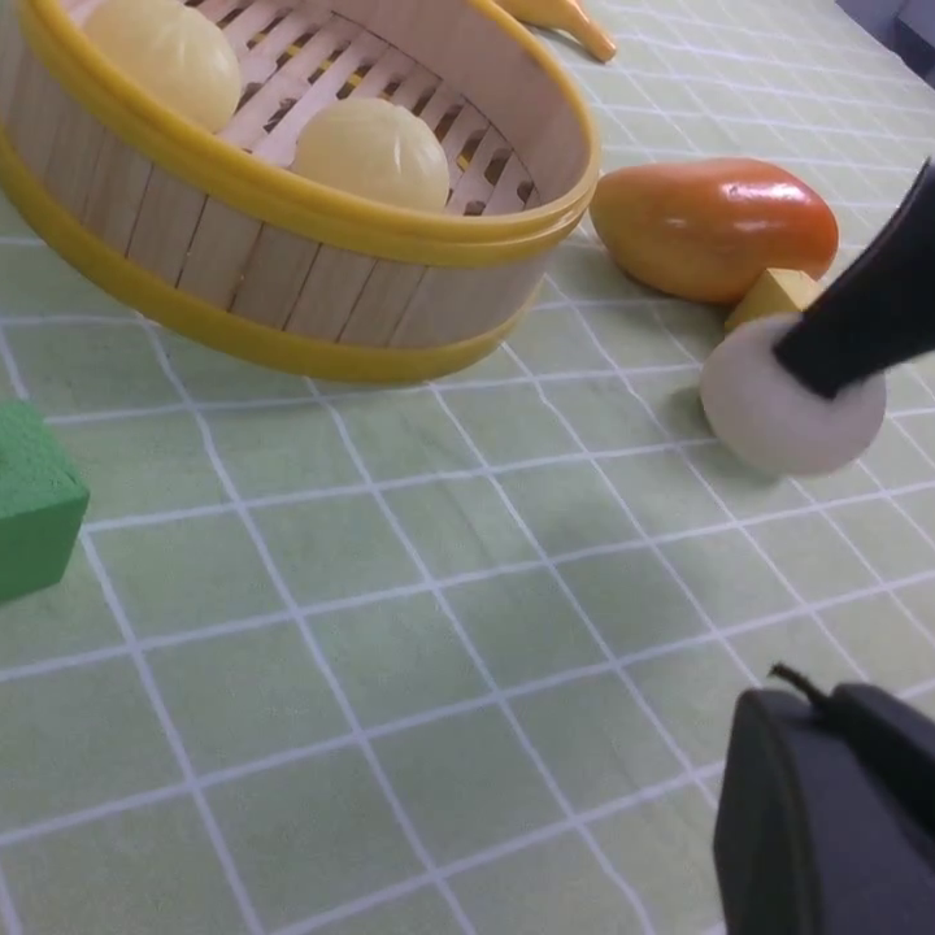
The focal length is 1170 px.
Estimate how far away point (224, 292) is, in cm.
38.0
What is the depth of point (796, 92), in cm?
90.5
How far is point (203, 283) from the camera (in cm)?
38.0
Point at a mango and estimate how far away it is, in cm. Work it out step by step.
Location: (716, 227)
Endpoints: (602, 240), (836, 223)
Size in the image = √((836 - 602)² + (240 - 223)²) = 235 px
Actual size ≈ 10.7 cm
Depth = focal length · actual size / size in the image = 1170 · 10.7 / 235 = 53.3 cm
